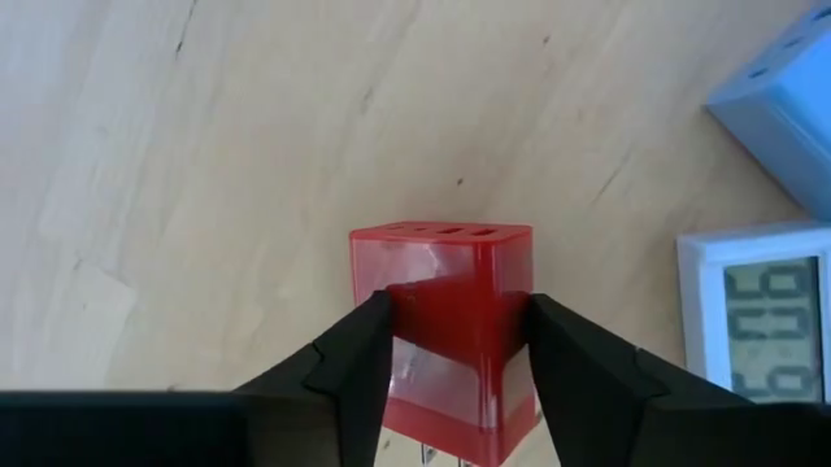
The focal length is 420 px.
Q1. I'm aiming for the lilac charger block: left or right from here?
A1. right

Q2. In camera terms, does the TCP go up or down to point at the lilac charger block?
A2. up

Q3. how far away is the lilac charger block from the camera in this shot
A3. 3.6 in

